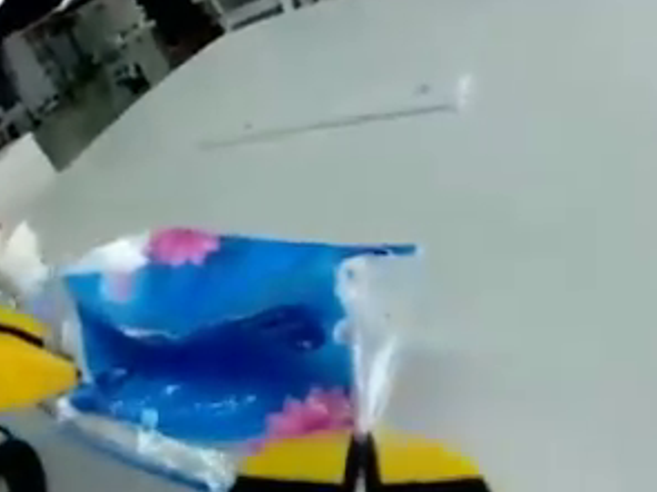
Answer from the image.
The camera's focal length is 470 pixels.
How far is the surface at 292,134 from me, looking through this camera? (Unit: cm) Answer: It's 42.6 centimetres away.
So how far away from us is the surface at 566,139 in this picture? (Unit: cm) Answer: 26.1 centimetres.
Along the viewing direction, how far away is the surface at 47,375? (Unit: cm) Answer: That's 14.8 centimetres.
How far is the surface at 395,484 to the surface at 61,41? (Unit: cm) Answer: ~608.1 centimetres
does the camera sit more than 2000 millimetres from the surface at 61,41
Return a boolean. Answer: True
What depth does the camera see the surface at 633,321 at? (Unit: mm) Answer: 160 millimetres.
